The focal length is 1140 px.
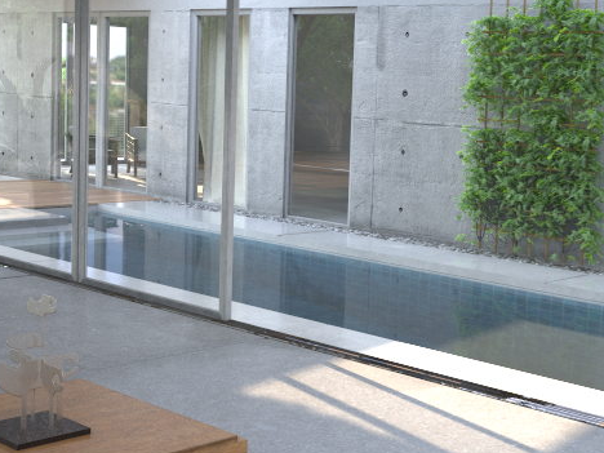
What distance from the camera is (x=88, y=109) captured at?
904cm

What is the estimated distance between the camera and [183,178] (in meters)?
8.22

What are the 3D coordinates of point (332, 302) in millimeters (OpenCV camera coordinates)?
(242, 599, 9047)

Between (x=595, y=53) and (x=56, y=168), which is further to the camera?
(x=595, y=53)

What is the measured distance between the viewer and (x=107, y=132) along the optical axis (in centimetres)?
887

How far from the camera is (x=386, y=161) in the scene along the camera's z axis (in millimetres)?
12376

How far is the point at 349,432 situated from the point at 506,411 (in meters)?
0.94

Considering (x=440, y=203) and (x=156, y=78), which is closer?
(x=156, y=78)

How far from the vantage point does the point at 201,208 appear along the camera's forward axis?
8.09 m

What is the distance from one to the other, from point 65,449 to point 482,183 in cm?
748

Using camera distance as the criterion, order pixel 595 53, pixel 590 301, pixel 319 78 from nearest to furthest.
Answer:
pixel 590 301 → pixel 595 53 → pixel 319 78

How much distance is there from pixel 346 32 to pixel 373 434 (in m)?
7.92

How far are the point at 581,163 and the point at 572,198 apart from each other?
370 mm

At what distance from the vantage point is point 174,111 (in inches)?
325

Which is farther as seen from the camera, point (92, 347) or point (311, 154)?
point (311, 154)

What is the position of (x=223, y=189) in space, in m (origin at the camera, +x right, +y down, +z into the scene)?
(-0.53, -0.26, 7.89)

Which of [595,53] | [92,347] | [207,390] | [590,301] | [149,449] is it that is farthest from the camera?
[595,53]

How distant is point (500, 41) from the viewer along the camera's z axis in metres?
10.9

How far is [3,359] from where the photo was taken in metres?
6.83

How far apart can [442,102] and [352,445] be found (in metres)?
6.90

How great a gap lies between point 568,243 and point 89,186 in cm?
439

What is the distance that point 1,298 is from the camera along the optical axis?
28.2 ft

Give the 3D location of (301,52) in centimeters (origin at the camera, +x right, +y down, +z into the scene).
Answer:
(0, -203, 1334)
